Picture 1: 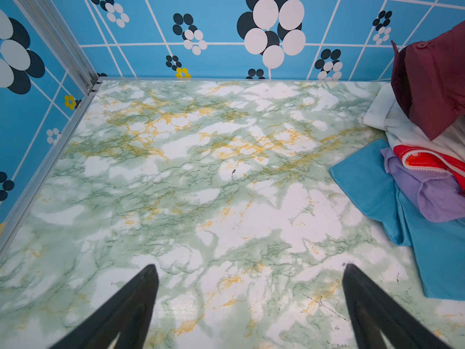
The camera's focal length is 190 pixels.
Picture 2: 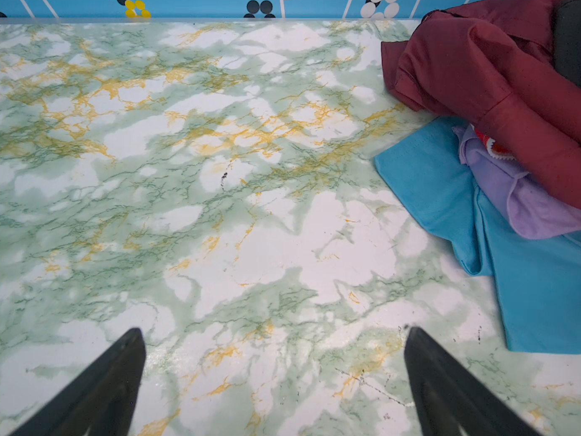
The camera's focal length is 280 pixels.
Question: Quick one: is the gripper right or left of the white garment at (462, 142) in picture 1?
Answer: left

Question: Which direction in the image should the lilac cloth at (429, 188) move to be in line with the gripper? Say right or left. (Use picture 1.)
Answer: left

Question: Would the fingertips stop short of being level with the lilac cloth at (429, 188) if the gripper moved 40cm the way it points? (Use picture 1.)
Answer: nope

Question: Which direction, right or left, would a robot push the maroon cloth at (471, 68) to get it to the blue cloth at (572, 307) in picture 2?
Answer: right

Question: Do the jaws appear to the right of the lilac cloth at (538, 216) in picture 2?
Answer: nope

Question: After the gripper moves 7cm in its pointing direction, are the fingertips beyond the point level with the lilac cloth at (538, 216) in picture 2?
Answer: nope

